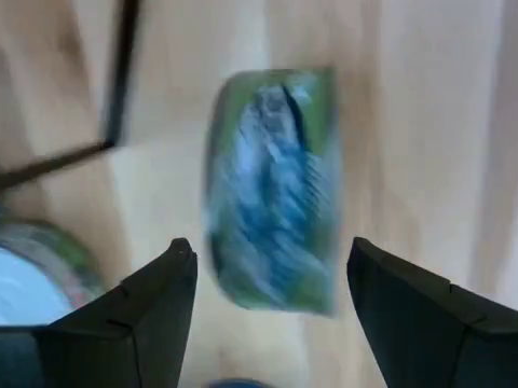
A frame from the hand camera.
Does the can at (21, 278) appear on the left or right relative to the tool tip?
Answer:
Left.
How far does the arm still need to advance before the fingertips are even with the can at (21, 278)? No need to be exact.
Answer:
~7 cm.
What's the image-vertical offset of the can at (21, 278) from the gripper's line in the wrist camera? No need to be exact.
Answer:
Down by 5 cm.
